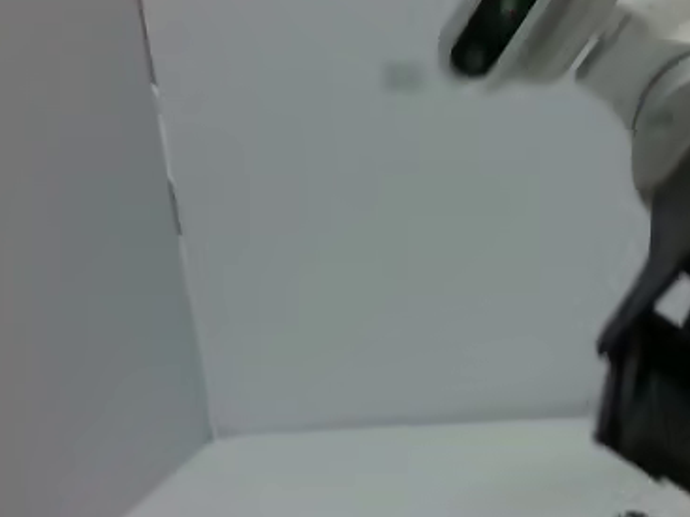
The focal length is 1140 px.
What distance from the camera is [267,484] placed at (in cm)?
79.5

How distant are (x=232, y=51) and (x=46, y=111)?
7.18 inches

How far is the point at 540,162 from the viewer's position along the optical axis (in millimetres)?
830

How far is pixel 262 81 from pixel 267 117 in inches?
1.08

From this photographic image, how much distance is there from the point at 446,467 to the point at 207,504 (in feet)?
0.534

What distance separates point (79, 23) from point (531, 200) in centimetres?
34.6

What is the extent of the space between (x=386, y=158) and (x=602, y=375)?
0.222 meters

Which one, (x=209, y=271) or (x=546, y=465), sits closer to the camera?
(x=546, y=465)

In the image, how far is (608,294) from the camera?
834 mm

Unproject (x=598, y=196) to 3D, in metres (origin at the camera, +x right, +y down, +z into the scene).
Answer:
(0.179, -0.044, 0.824)

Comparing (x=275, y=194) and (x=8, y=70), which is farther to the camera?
(x=275, y=194)

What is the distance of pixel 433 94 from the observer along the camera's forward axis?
2.756 feet

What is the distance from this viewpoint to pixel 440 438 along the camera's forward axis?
0.842m

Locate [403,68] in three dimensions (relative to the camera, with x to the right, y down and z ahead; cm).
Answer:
(4.2, -13.9, 84.2)

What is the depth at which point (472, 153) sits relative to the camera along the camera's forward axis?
84.0 cm

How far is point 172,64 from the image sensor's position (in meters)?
0.889

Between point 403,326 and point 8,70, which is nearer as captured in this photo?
point 8,70

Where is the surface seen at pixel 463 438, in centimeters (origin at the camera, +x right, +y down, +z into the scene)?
(8.5, 13.1, 83.5)

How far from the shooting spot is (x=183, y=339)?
898 mm

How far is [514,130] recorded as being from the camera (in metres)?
0.830

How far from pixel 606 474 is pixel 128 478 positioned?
1.038 ft
